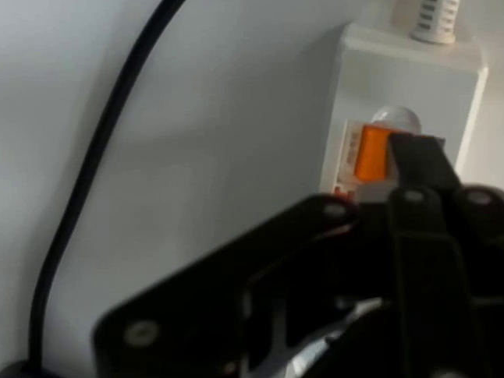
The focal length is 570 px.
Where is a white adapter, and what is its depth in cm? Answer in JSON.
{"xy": [407, 81], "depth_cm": 18.3}
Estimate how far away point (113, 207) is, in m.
0.265
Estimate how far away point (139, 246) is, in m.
0.269
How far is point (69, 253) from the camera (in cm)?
27.8
